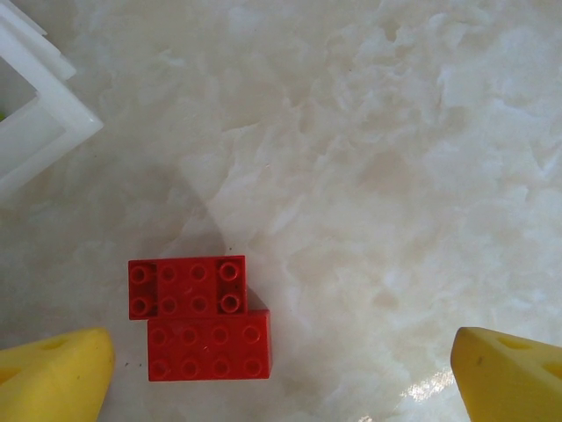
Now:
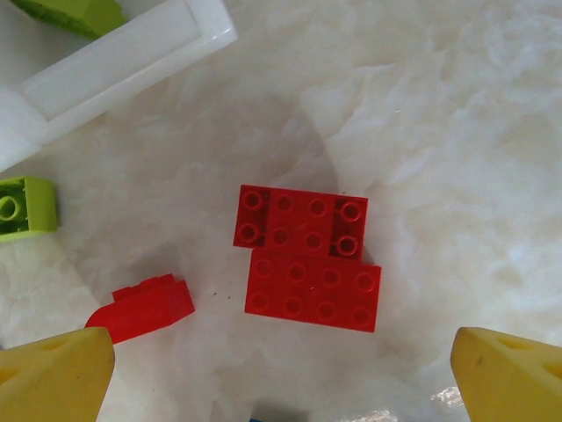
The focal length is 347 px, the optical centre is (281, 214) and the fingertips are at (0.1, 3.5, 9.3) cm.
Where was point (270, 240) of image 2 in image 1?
[160, 309]
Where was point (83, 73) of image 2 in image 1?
out of view
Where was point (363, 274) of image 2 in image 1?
[249, 327]
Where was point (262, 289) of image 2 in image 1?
[160, 357]
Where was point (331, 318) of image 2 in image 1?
[226, 373]
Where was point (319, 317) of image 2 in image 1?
[215, 374]
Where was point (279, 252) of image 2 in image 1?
[171, 320]
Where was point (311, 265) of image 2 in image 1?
[200, 326]
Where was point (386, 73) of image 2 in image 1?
[252, 132]
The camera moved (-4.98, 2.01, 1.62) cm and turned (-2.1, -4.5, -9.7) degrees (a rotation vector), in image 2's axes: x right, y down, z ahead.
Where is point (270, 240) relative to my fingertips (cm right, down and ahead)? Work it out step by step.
In image 1: (160, 309)
Lens distortion: small
With the camera's turn undone = (160, 309) rotated by (2.1, 4.5, 9.7) degrees = (178, 275)
Shift in x = 178 - 270 = -92 px
Pixels from centre = 178 - 281 = -103 px
Depth = (focal length * move right - pixels from centre * move ahead) / shift = (347 * (-4.98) - (-103) * 1.62) / (-92) = (-1728.06 - (-166.86)) / (-92) = -1561.2 / (-92) = 17.0 cm
Right of the camera = (x - centre x) * depth / focal length = (270 - 281) * 17.0 / 347 = -0.5 cm
Down from the camera = (y - centre y) * depth / focal length = (240 - 214) * 17.0 / 347 = 1.3 cm
Offset = (right, down, depth) - fingertips = (-0.5, 1.3, 17.0) - (0.1, 3.5, 9.3) = (-0.6, -2.2, 7.7) cm
Between the fingers? no
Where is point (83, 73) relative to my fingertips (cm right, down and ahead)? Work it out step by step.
In image 1: out of view, so can't triangulate
Depth by eye: about 16.7 cm
Right of the camera = (x - centre x) * depth / focal length = (83 - 281) * 16.7 / 347 = -9.5 cm
Down from the camera = (y - centre y) * depth / focal length = (73 - 214) * 16.7 / 347 = -6.8 cm
Offset = (right, down, depth) - fingertips = (-9.5, -6.8, 16.7) - (0.1, 3.5, 9.3) = (-9.6, -10.3, 7.4) cm
Between the fingers? no
